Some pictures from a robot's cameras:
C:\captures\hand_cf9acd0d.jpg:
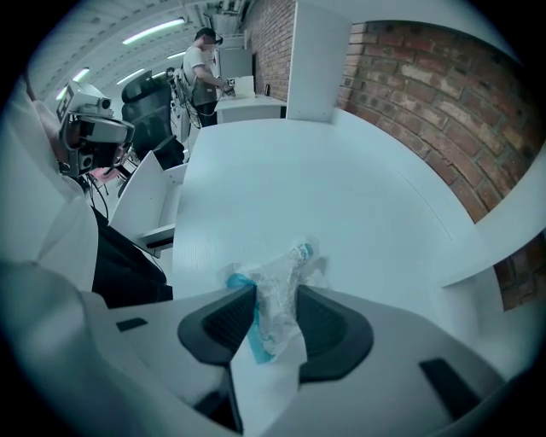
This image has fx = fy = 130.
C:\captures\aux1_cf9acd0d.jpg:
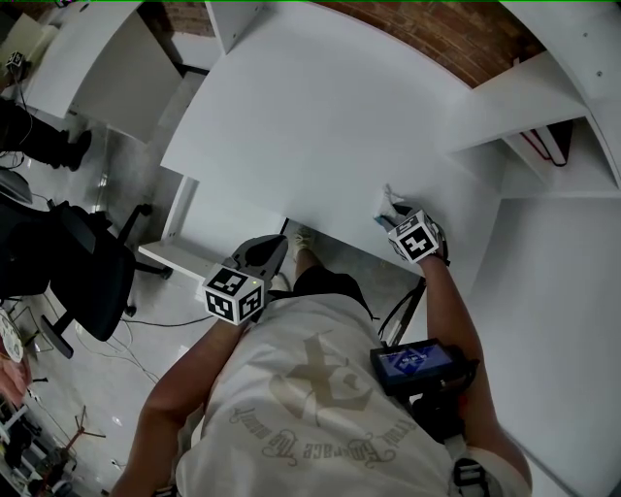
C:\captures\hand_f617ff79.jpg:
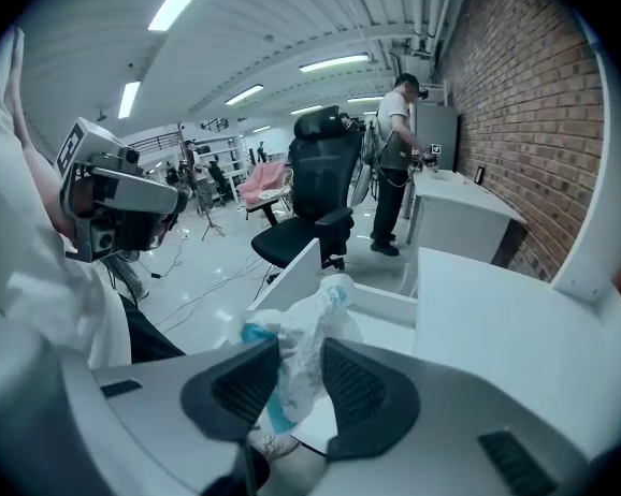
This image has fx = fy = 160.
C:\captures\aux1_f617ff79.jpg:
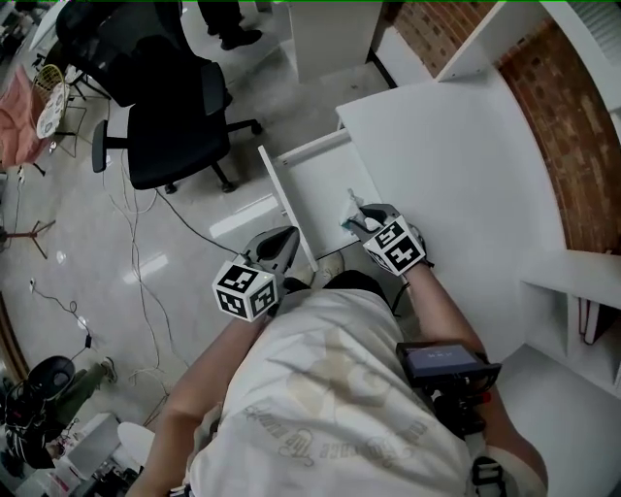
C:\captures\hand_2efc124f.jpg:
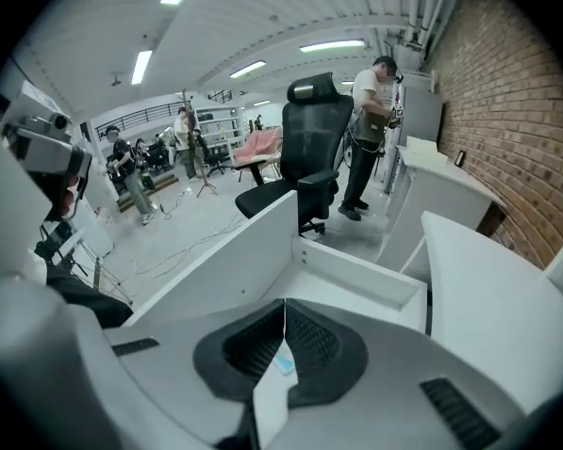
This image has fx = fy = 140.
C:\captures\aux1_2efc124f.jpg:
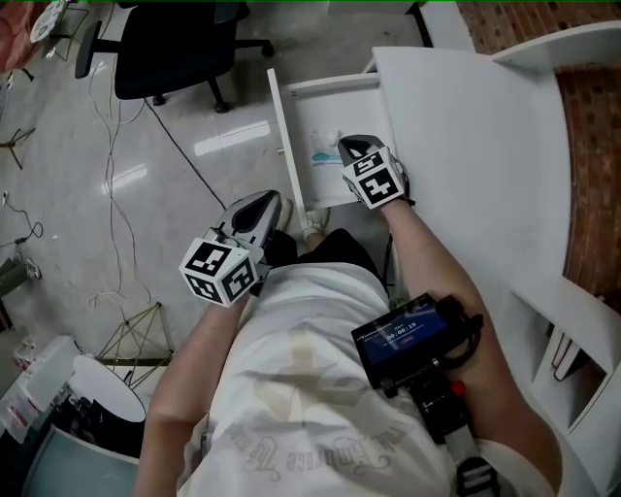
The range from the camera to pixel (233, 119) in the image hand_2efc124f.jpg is 395.1 centimeters.
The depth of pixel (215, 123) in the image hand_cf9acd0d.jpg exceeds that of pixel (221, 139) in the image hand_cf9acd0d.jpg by 89.4 centimeters.
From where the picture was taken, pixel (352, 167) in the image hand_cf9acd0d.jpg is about 27.5 centimeters away.
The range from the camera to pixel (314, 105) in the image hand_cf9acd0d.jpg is 43.8 centimeters.
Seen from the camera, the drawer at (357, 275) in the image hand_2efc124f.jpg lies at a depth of 26.3 centimeters.
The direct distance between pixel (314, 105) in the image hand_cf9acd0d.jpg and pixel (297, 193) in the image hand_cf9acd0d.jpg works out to 53.5 centimeters.
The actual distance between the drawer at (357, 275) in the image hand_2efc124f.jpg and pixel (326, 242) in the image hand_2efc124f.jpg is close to 94.4 centimeters.
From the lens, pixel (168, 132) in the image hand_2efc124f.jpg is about 330.6 centimeters away.
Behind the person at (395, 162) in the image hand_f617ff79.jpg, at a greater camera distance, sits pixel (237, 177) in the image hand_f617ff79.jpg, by 287.5 centimeters.
